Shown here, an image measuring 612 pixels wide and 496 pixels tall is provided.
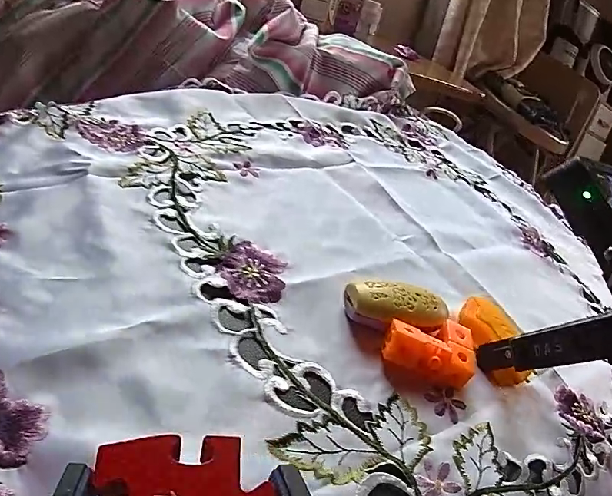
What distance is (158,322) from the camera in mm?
248

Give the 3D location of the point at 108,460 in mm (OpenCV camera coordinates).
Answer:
(-49, 54, 104)

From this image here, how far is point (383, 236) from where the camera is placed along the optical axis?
41.3 cm

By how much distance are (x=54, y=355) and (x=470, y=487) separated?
0.762ft

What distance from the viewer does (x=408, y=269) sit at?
0.383 meters

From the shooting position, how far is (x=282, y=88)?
0.626 meters

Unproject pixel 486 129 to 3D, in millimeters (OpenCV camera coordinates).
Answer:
(726, -487, 1740)

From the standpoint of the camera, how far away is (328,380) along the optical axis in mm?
255

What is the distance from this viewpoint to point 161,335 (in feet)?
0.788

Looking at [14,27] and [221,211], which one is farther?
[14,27]

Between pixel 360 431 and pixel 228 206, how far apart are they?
209mm

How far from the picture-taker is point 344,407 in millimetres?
245

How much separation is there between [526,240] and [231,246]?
0.386m

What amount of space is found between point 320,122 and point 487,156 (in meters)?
0.329

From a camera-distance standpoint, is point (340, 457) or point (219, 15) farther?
point (219, 15)

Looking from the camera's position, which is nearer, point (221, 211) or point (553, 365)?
point (553, 365)

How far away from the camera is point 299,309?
0.976ft
